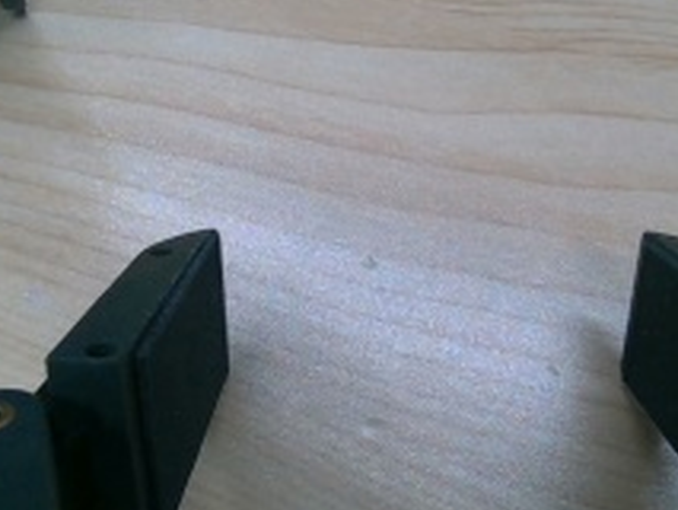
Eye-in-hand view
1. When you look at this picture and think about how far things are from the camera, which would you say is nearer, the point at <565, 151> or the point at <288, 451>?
The point at <288, 451>.
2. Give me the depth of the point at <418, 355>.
105 mm.
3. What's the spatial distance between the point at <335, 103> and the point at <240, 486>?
70 mm.
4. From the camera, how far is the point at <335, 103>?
131 mm.
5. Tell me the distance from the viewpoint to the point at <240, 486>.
97 mm.
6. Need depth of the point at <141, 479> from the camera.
66 mm.
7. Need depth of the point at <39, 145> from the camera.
128 mm.
